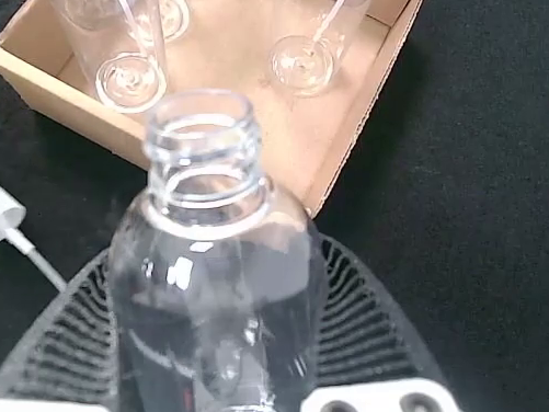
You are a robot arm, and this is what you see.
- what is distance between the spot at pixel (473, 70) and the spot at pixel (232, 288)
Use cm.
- around 24.2 centimeters
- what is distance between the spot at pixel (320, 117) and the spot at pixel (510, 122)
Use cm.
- around 10.4 centimeters
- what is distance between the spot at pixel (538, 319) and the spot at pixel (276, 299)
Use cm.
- around 20.0 centimeters
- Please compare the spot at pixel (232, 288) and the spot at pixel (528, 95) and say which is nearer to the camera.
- the spot at pixel (232, 288)
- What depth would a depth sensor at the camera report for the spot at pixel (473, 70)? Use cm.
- around 28.8 centimeters
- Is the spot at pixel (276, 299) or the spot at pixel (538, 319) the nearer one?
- the spot at pixel (276, 299)
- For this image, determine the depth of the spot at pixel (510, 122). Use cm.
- around 28.1 centimeters
